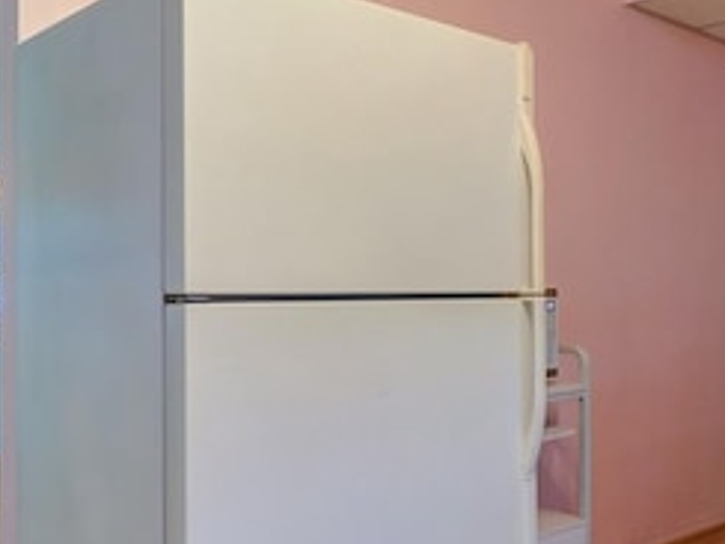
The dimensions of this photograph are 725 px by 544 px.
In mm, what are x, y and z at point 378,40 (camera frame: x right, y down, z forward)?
(42, -437, 1651)

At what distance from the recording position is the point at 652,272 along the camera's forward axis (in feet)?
11.5

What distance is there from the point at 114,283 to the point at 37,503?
2.05 feet

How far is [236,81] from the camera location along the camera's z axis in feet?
4.80

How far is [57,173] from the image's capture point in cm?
186

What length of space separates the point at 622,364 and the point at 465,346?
1831 millimetres

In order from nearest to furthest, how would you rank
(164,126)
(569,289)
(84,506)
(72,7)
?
(164,126) → (84,506) → (72,7) → (569,289)

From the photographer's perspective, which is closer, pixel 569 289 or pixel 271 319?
pixel 271 319

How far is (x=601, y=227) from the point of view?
3.31 meters

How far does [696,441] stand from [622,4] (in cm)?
195

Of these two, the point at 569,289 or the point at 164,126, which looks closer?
the point at 164,126

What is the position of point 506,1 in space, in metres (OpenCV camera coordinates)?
(0.53, -0.97, 3.07)

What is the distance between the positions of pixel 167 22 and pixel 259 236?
37 cm

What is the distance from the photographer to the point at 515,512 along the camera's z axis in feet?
6.11

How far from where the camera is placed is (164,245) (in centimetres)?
146

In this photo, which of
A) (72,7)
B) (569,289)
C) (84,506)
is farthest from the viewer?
(569,289)

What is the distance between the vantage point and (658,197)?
3557mm

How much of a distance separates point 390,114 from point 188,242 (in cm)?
48

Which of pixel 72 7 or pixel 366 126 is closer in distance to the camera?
pixel 366 126

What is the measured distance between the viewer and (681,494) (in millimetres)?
3640

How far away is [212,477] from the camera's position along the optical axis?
4.70 feet

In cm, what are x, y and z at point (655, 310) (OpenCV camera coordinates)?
(126, 17, 352)

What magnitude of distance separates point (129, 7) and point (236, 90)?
0.27 meters
